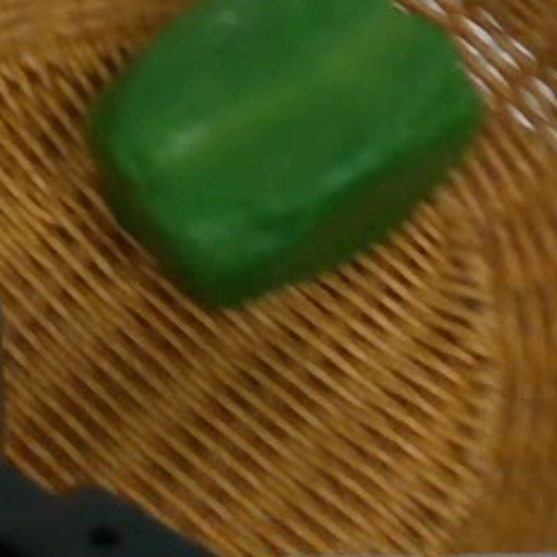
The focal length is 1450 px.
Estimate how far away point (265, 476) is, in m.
0.339
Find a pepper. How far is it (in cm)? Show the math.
Location: (284, 114)
Edge pixels: (150, 250), (405, 10)
Apparent span = √((405 − 150)² + (250 − 10)²) = 350 px
True span ≈ 7.4 cm
Depth = focal length × true span ÷ apparent span = 1450 × 7.4 ÷ 350 = 30.7 cm
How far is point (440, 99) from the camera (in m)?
0.300
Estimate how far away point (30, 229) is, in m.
0.364
